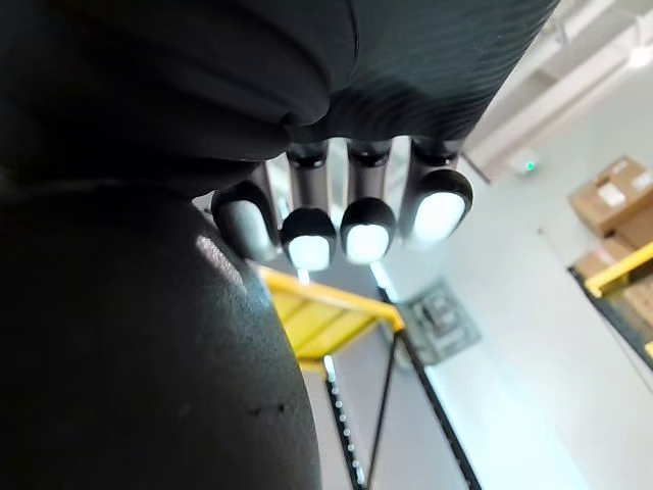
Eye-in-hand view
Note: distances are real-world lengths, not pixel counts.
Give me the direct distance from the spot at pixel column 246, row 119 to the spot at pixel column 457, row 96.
around 5.3 cm
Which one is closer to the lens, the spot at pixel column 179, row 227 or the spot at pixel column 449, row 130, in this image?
the spot at pixel column 179, row 227
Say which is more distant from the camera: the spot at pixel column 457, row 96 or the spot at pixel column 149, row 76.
the spot at pixel column 457, row 96
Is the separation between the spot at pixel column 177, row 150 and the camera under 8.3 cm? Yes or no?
yes
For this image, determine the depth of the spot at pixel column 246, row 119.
around 6.1 cm
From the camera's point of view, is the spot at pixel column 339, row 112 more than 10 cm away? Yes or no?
no
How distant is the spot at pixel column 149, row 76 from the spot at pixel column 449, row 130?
around 7.7 cm
